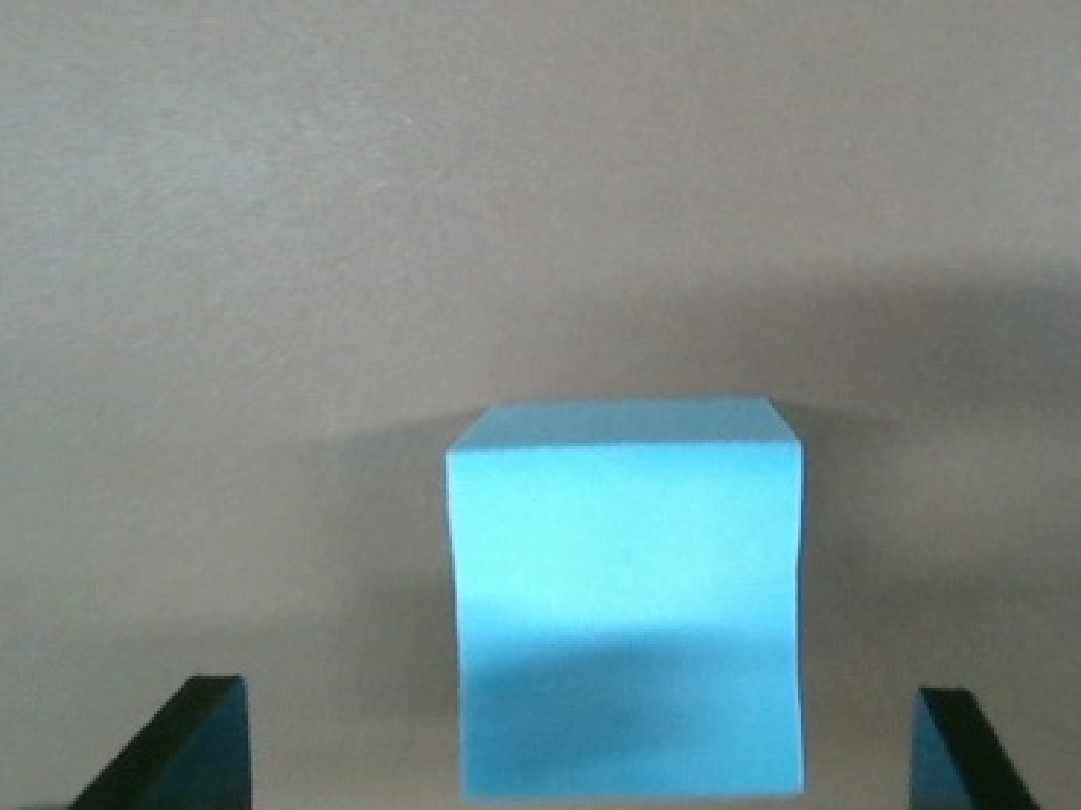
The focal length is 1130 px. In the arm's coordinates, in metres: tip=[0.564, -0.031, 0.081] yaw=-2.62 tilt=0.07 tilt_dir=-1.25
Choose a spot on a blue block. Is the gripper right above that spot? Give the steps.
Blue block: pixel (630, 601)
Spot straight below the gripper: (586, 718)
Error right in the picture ~ 0.007 m
Error up in the picture ~ 0.019 m
Picture right, in the arm's axes = (cos(yaw), sin(yaw)) = (cos(-2.62), sin(-2.62)) = (-0.867, -0.498)
Picture up, in the arm's axes = (-sin(yaw), cos(yaw)) = (0.498, -0.867)
Move = error right * picture right + error up * picture up = 0.007 * (-0.867, -0.498) + 0.019 * (0.498, -0.867) = (0.003, -0.020) m
Goal = tip + move = (0.564, -0.031) + (0.003, -0.020) = (0.567, -0.051) m
Length of the move = sqrt(0.003**2 + (-0.020)**2) = 0.02022 m
Lined up (within 0.02 m)? 0.02022 >= 0.02, so no
